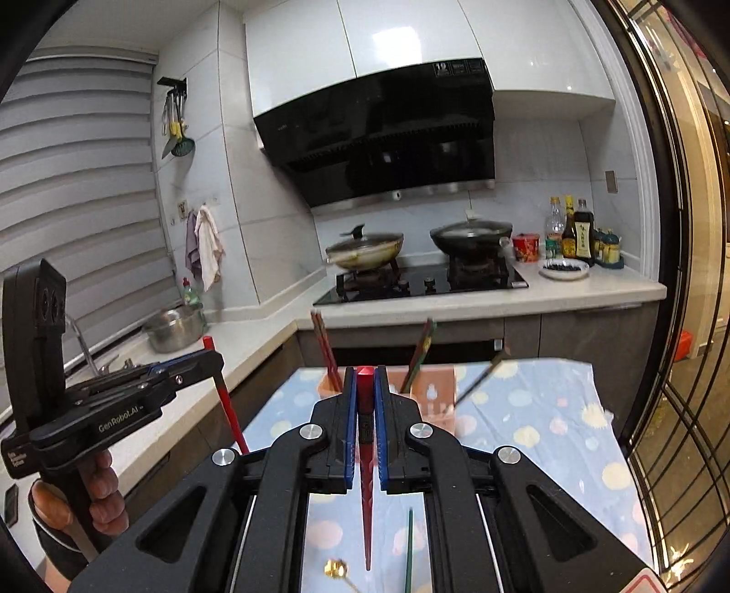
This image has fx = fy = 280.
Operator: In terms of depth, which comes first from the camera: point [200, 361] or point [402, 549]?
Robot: point [200, 361]
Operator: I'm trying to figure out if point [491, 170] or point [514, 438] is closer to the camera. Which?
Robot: point [514, 438]
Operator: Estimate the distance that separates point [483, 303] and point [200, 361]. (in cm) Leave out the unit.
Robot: 75
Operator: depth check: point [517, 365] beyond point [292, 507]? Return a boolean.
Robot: true
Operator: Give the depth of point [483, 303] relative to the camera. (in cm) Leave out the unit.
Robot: 76
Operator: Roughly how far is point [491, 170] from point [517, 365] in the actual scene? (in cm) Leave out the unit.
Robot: 87
